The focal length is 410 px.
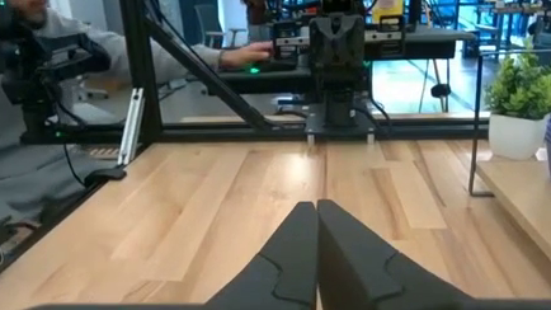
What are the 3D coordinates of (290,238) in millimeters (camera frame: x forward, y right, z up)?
(81, 3, -16)

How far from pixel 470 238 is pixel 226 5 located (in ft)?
14.449

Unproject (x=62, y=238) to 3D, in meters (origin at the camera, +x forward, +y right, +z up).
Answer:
(0.478, -0.245, -0.096)

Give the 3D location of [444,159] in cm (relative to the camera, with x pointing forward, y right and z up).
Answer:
(63.3, 26.0, -0.7)

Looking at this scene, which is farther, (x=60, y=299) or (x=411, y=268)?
(x=60, y=299)

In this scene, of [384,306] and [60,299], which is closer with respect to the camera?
[384,306]

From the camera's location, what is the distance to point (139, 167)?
0.676 meters

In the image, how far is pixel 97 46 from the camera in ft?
3.083

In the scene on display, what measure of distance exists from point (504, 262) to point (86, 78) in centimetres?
84.3

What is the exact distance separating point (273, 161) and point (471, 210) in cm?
30.1

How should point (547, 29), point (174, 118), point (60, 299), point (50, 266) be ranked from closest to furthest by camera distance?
1. point (60, 299)
2. point (50, 266)
3. point (174, 118)
4. point (547, 29)

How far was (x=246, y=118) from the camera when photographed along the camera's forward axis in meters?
0.759

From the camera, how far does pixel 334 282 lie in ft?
0.270

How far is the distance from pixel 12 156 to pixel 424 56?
0.984m

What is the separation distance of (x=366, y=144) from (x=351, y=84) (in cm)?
10.6

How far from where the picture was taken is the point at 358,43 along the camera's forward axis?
1.802ft

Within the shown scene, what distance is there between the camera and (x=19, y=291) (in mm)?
389

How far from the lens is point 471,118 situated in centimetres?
76.4

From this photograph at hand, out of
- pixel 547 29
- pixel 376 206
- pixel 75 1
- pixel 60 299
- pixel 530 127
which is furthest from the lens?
pixel 75 1

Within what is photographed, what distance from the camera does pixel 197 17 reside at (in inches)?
173.15

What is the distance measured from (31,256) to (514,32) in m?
4.509

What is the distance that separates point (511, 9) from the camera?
152.42 inches
